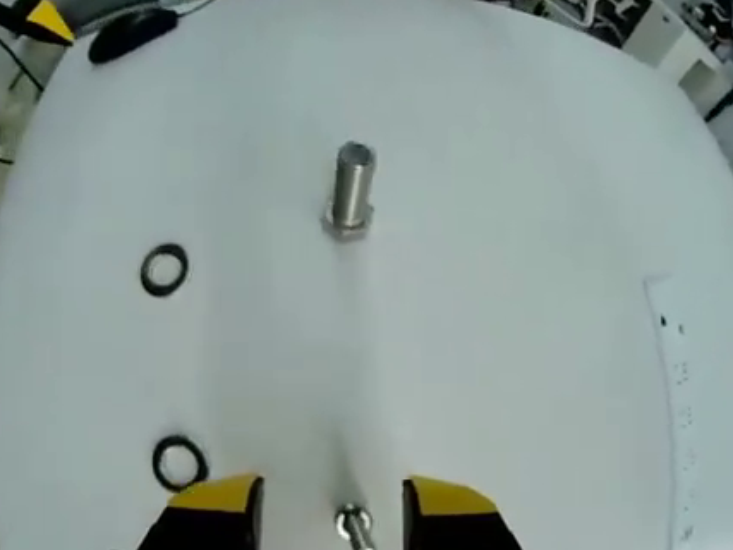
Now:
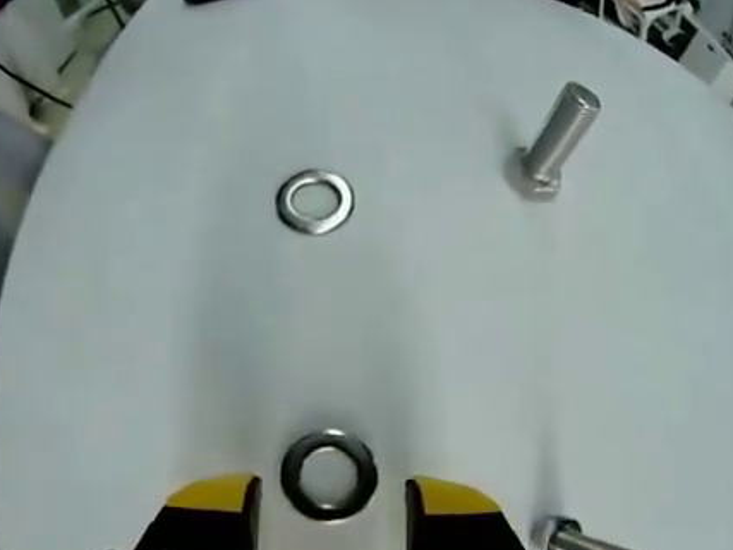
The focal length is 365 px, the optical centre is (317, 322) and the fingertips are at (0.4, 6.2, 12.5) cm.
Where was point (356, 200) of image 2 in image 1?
[194, 264]
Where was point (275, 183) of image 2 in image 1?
[139, 260]
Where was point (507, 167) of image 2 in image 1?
[321, 214]
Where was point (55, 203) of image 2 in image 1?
[4, 277]
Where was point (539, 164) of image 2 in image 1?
[344, 211]
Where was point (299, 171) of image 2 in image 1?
[154, 247]
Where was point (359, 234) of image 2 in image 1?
[196, 293]
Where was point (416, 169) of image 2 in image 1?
[242, 230]
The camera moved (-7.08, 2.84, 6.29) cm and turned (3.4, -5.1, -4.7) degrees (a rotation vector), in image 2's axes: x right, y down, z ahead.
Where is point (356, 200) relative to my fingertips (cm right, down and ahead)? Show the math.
Same point in image 1: (194, 264)
Lens distortion: small
With the camera's turn undone = (194, 264) rotated by (-3.4, 5.1, 4.7) degrees = (234, 279)
Parallax in x = 234 − 356 = -122 px
Pixels from centre = 234 − 317 = -83 px
Depth = (focal length × move right − pixels from centre × move ahead) ÷ parallax = (365 × (-7.08) − (-83) × 6.29) ÷ (-122) = (-2584.2 − (-522.07)) ÷ (-122) = -2062.13 ÷ (-122) = 16.9 cm
Right of the camera ≈ 1.9 cm
Down from the camera ≈ -5.9 cm
From the fingertips = (right, down, depth) − fingertips = (1.9, -5.9, 16.9) − (0.4, 6.2, 12.5) = (1.5, -12.1, 4.4) cm
Between the fingers? no
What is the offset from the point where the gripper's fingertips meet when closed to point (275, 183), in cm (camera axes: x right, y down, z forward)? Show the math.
Same point in image 1: (139, 260)
Lens distortion: too large to triangulate
Depth by eye ≈ 16.4 cm
Right of the camera ≈ -2.0 cm
Down from the camera ≈ -6.6 cm
From the fingertips = (right, down, depth) − fingertips = (-2.0, -6.6, 16.4) − (0.4, 6.2, 12.5) = (-2.4, -12.8, 3.9) cm
Between the fingers? no
